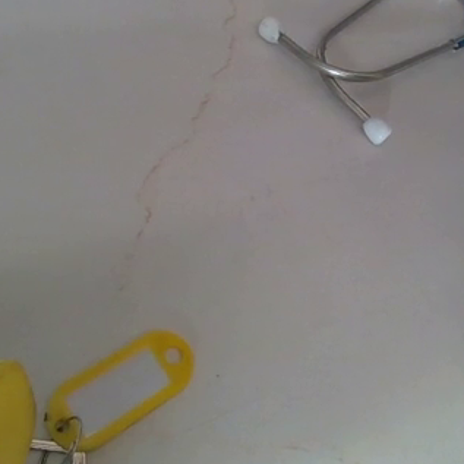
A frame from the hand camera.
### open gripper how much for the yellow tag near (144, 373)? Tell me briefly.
Maybe 2.2 cm.

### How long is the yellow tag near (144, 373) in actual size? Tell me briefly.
I'd guess 4.9 cm.

